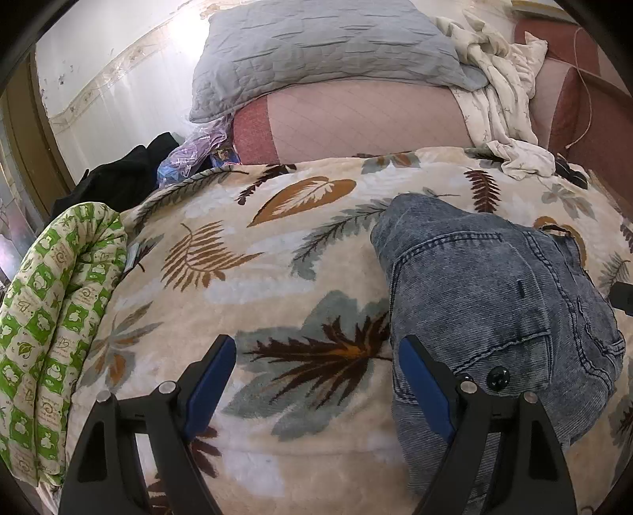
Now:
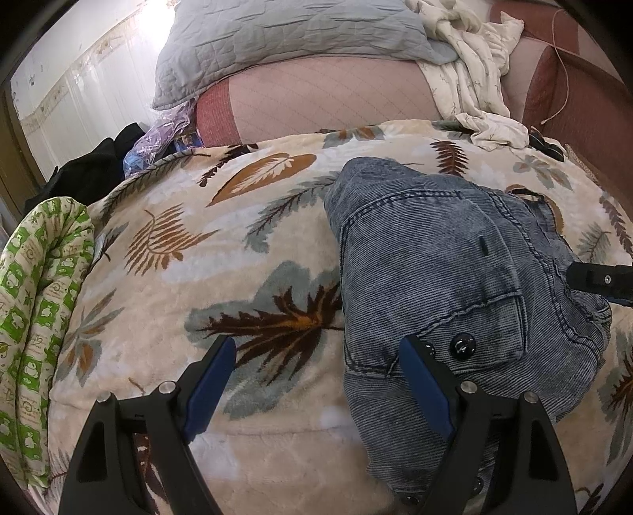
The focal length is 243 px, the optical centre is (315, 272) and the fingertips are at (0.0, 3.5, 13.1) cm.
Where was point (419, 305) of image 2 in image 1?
[464, 340]
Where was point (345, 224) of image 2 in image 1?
[398, 262]
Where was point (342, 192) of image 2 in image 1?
[392, 229]
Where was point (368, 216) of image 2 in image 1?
[421, 257]
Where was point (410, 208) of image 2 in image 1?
[458, 250]
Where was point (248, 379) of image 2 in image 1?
[297, 403]
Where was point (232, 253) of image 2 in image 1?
[279, 278]
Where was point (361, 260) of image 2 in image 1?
[413, 297]
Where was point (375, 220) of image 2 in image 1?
[427, 261]
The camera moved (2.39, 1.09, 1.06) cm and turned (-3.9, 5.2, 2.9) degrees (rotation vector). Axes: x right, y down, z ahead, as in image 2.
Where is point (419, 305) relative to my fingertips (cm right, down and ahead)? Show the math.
Match in image 1: (464, 340)
Lens distortion: too large to triangulate
Estimated depth ≈ 11.5 cm
Right of the camera ≈ 5.3 cm
Down from the camera ≈ 1.7 cm
Offset = (right, down, depth) − fingertips = (5.3, 1.7, 11.5) − (0.0, 3.5, 13.1) = (5.3, -1.8, -1.6) cm
Is that point where the fingertips would close? no
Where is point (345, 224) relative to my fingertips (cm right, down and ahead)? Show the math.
Match in image 1: (398, 262)
Lens distortion: too large to triangulate
Estimated depth ≈ 16.4 cm
Right of the camera = (x − centre x) × depth / focal length = (345 − 315) × 16.4 / 243 = 2.0 cm
Down from the camera = (y − centre y) × depth / focal length = (224 − 272) × 16.4 / 243 = -3.2 cm
Offset = (right, down, depth) − fingertips = (2.0, -3.2, 16.4) − (0.0, 3.5, 13.1) = (2.0, -6.7, 3.3) cm
Is that point where the fingertips would close? no
